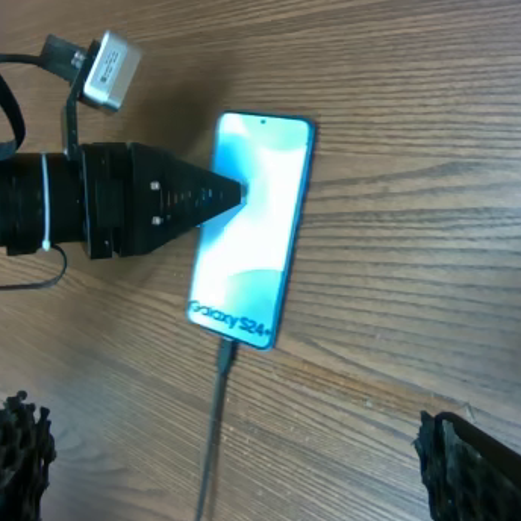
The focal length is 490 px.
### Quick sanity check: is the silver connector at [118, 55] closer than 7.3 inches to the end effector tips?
no

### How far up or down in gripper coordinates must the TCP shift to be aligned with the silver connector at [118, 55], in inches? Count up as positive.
2.3

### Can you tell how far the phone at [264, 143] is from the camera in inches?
13.2

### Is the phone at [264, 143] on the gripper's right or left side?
right

